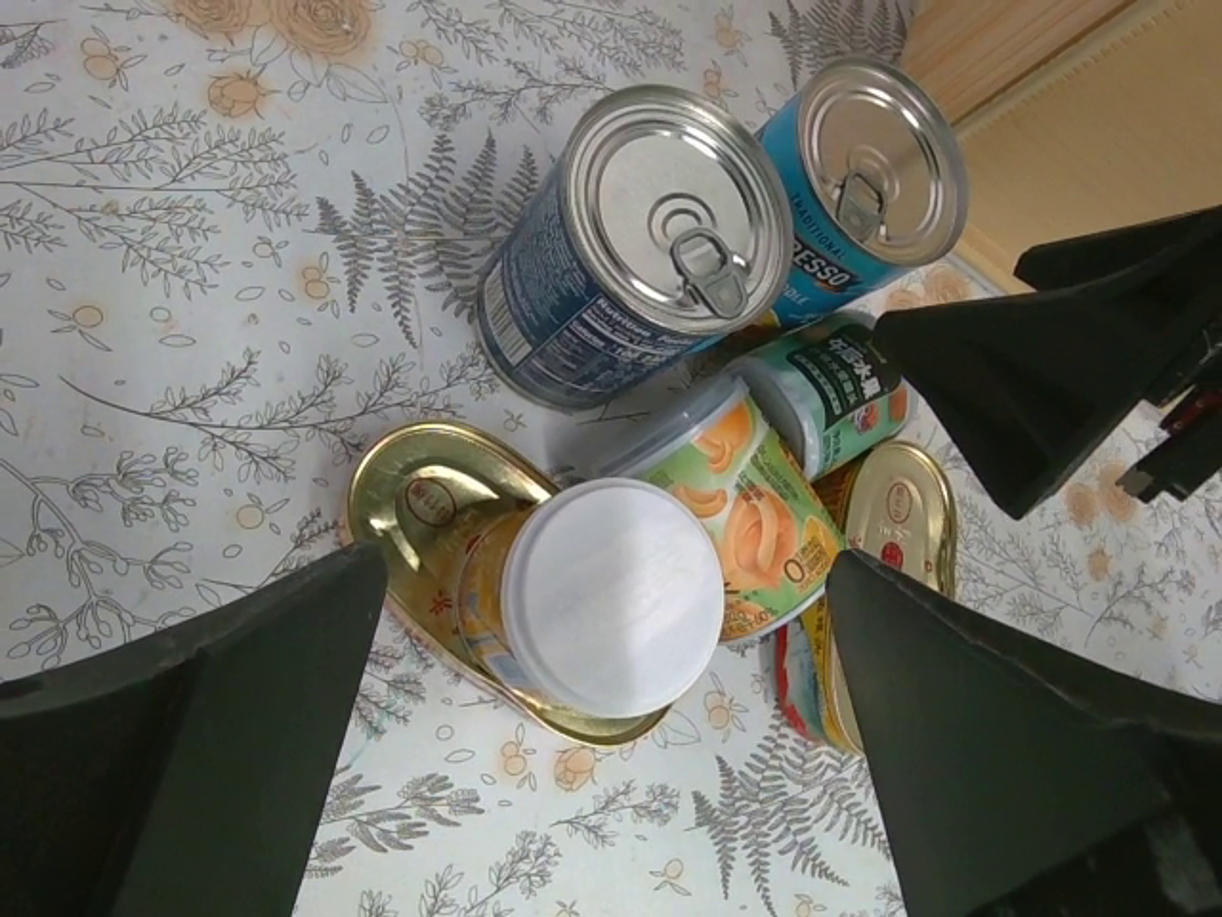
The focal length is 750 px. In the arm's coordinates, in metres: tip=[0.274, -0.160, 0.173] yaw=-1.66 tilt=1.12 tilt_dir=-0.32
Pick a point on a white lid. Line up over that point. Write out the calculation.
White lid: pixel (613, 600)
Where the gripper would land: (516, 573)
Error right in the image ≈ 0.027 m
Error up in the image ≈ -0.007 m
Image right, in the arm's axes = (cos(yaw), sin(yaw)) = (cos(-1.66), sin(-1.66)) = (-0.089, -0.996)
Image up, in the arm's axes = (-sin(yaw), cos(yaw)) = (0.996, -0.089)
Move = error right · image right + error up · image up = 0.027 · (-0.089, -0.996) + (-0.007) · (0.996, -0.089) = (-0.009, -0.026) m
Target = tip + move = (0.274, -0.160) + (-0.009, -0.026) = (0.265, -0.186) m
Distance to move = √((-0.009)² + (-0.026)²) = 0.028 m
Lined up before moving (within 0.02 m)? 0.028 ≥ 0.02, so no
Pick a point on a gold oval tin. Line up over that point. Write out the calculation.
Gold oval tin: pixel (430, 486)
Where the gripper would land: (516, 573)
Error right in the image ≈ -0.010 m
Error up in the image ≈ 0.033 m
Image right, in the arm's axes = (cos(yaw), sin(yaw)) = (cos(-1.66), sin(-1.66)) = (-0.089, -0.996)
Image up, in the arm's axes = (-sin(yaw), cos(yaw)) = (0.996, -0.089)
Move = error right · image right + error up · image up = -0.010 · (-0.089, -0.996) + 0.033 · (0.996, -0.089) = (0.034, 0.007) m
Target = tip + move = (0.274, -0.160) + (0.034, 0.007) = (0.308, -0.153) m
Distance to move = √(0.034² + 0.007²) = 0.035 m
Lined up before moving (within 0.02 m)? 0.035 ≥ 0.02, so no
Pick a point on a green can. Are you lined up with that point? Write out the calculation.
Green can: pixel (829, 392)
Where the gripper would land: (516, 573)
Error right in the image ≈ 0.146 m
Error up in the image ≈ 0.080 m
Image right, in the arm's axes = (cos(yaw), sin(yaw)) = (cos(-1.66), sin(-1.66)) = (-0.089, -0.996)
Image up, in the arm's axes = (-sin(yaw), cos(yaw)) = (0.996, -0.089)
Move = error right · image right + error up · image up = 0.146 · (-0.089, -0.996) + 0.080 · (0.996, -0.089) = (0.067, -0.153) m
Target = tip + move = (0.274, -0.160) + (0.067, -0.153) = (0.341, -0.313) m
Distance to move = √(0.067² + (-0.153)²) = 0.167 m
Lined up (within 0.02 m)? 0.167 ≥ 0.02, so no
